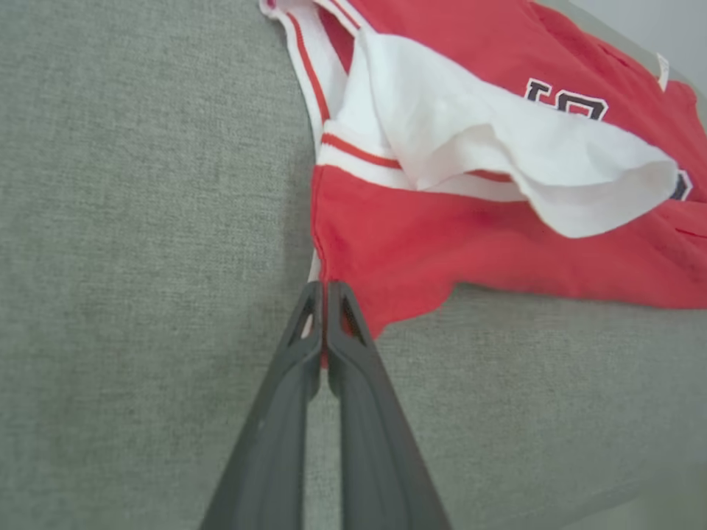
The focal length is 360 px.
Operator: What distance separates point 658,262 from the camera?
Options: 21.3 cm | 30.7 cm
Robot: 21.3 cm
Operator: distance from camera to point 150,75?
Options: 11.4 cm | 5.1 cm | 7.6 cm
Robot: 11.4 cm
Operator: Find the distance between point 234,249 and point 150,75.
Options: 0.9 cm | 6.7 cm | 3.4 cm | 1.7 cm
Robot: 6.7 cm
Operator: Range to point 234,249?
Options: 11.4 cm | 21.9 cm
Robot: 11.4 cm
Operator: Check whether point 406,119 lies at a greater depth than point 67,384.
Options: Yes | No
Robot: Yes
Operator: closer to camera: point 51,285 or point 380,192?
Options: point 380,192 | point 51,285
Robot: point 51,285
